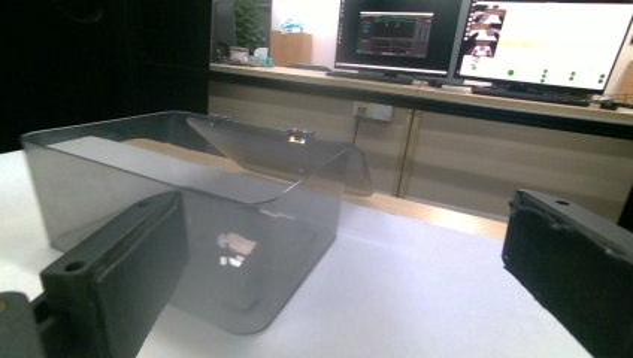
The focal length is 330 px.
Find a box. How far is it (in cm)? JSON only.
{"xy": [260, 178], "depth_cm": 38.3}
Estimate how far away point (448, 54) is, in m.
1.57
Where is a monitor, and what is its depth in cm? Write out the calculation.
Pixel: (396, 35)
Opposite edges: (336, 38), (454, 38)
Size in the image = 454 − 336 = 118 px
Physical size ≈ 59.9 cm
Depth = focal length × physical size ÷ size in the image = 330 × 59.9 ÷ 118 = 167.5 cm
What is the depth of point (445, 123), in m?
1.39
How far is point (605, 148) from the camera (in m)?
1.21
